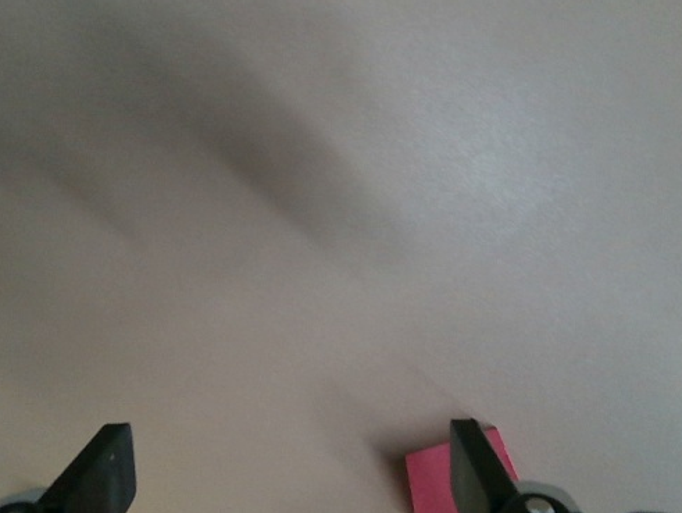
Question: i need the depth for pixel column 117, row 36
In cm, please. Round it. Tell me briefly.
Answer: From the lens, pixel column 117, row 36 is about 26 cm away.

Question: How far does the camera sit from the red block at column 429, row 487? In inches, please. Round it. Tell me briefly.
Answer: The red block at column 429, row 487 has a depth from the camera of 12 in.

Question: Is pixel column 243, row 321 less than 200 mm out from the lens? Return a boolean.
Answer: false

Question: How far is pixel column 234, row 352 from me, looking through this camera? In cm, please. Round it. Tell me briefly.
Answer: In this image, the depth of pixel column 234, row 352 is roughly 31 cm.

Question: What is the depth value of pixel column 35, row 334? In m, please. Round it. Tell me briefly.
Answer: Pixel column 35, row 334 has a depth from the camera of 0.31 m.

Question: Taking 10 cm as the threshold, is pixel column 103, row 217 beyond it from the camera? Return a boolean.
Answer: true

